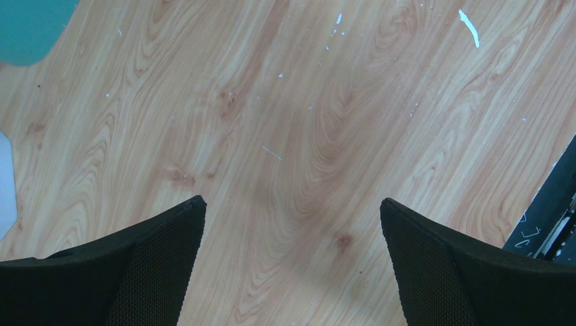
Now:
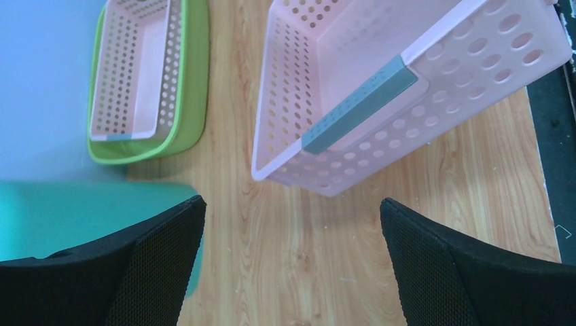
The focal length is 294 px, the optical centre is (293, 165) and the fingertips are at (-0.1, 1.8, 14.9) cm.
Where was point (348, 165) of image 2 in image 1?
out of view
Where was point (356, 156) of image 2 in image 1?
out of view
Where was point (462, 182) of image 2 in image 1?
[478, 114]
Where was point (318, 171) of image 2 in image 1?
out of view
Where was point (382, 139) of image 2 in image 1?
out of view
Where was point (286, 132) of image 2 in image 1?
out of view
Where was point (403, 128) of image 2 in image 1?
out of view
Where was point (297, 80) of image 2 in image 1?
out of view
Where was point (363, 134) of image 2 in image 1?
out of view
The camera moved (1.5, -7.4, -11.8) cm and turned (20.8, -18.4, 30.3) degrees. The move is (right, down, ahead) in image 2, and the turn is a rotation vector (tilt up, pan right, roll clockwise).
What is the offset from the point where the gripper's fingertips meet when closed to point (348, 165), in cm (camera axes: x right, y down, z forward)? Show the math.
Match in image 1: out of view, so can't triangulate
Depth ≈ 22.3 cm
Right of the camera = (x - centre x) * depth / focal length = (348 - 293) * 22.3 / 294 = 4.2 cm
Down from the camera = (y - centre y) * depth / focal length = (165 - 165) * 22.3 / 294 = 0.0 cm
Offset = (right, down, depth) - fingertips = (4.2, 0.0, 22.3) - (-0.1, 1.8, 14.9) = (4.3, -1.8, 7.4) cm
Would the fingertips close on that exact spot? no
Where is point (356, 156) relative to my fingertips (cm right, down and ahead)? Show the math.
Match in image 1: out of view, so can't triangulate
Depth ≈ 21.5 cm
Right of the camera = (x - centre x) * depth / focal length = (356 - 293) * 21.5 / 294 = 4.6 cm
Down from the camera = (y - centre y) * depth / focal length = (156 - 165) * 21.5 / 294 = -0.7 cm
Offset = (right, down, depth) - fingertips = (4.6, -0.7, 21.5) - (-0.1, 1.8, 14.9) = (4.7, -2.5, 6.6) cm
Would the fingertips close on that exact spot? no
